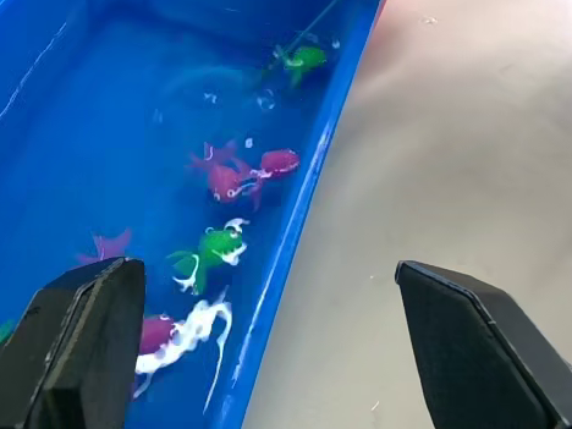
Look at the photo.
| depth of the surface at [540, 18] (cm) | 42.4 |
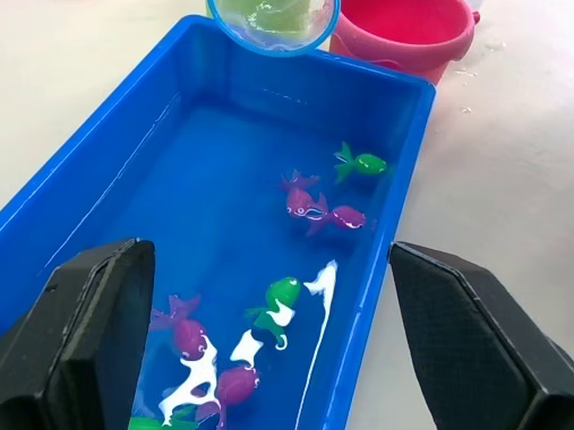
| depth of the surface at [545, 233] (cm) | 33.8 |
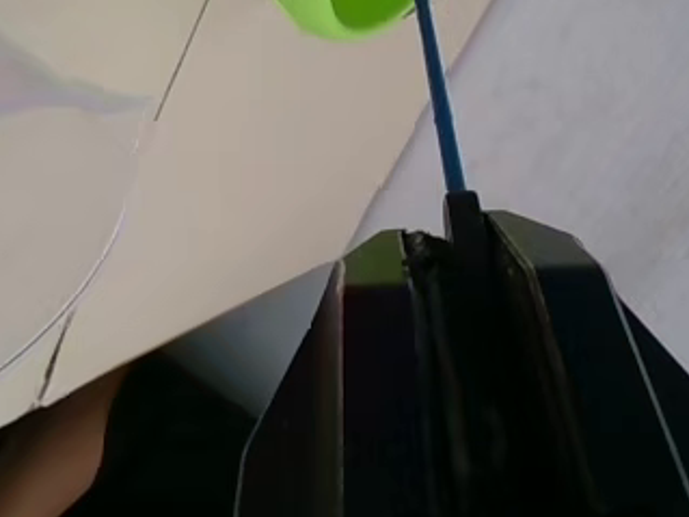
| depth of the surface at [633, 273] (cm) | 72.9 |
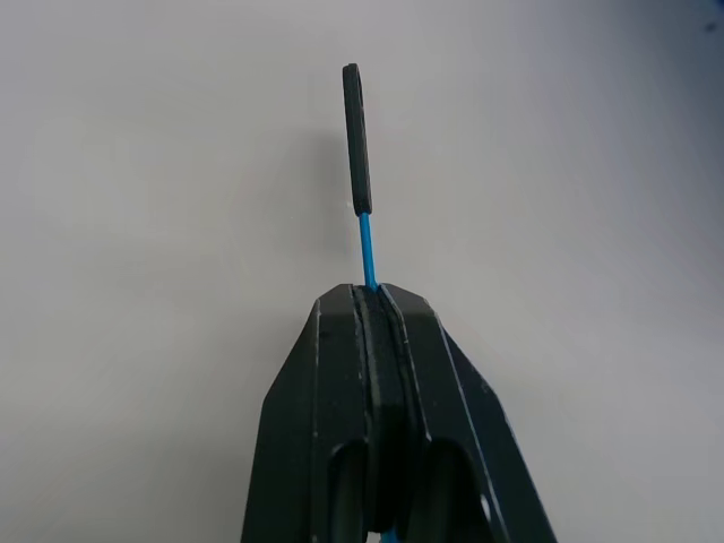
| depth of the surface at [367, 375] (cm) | 6.3 |
